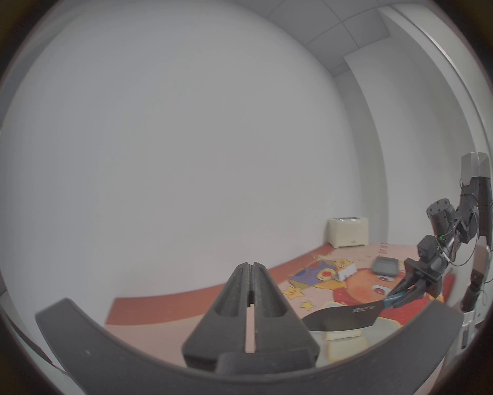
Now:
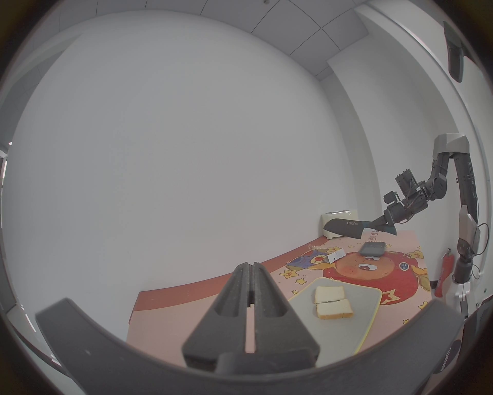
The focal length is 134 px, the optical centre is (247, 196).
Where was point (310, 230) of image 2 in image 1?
[315, 238]
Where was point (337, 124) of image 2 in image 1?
[350, 124]
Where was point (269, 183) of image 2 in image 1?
[277, 181]
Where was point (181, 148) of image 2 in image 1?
[173, 129]
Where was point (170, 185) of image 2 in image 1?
[154, 173]
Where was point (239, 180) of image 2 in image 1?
[242, 174]
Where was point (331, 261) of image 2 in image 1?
[341, 279]
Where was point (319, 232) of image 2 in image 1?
[324, 239]
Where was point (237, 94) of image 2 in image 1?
[248, 75]
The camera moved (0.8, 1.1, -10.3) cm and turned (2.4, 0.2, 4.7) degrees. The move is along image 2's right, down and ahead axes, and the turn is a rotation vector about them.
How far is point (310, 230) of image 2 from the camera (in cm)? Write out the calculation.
Same point in image 1: (315, 238)
Lens distortion: too large to triangulate
Estimated depth ≈ 76.6 cm
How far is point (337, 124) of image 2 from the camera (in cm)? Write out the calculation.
Same point in image 1: (350, 124)
Lens distortion: too large to triangulate
Estimated depth ≈ 142.4 cm
